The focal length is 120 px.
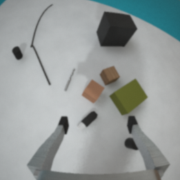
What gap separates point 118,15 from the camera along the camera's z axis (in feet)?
0.885

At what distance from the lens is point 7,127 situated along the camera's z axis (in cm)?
21.8

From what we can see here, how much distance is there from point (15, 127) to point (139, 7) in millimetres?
2272

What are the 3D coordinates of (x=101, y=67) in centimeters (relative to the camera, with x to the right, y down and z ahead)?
(2.9, -5.7, 30.5)

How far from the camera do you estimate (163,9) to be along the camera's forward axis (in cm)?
189.1

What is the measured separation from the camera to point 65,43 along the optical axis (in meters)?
0.307

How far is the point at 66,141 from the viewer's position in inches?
9.28

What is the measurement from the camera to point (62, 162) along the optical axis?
22.0 cm

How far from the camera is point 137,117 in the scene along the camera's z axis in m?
0.282

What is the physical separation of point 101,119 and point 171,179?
0.296 metres

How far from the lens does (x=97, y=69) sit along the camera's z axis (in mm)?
301

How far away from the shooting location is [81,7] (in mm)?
368

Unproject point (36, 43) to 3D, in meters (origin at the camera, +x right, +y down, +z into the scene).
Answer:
(-0.144, -0.124, 0.292)

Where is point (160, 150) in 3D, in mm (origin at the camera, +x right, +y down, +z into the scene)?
(189, 162, 265)
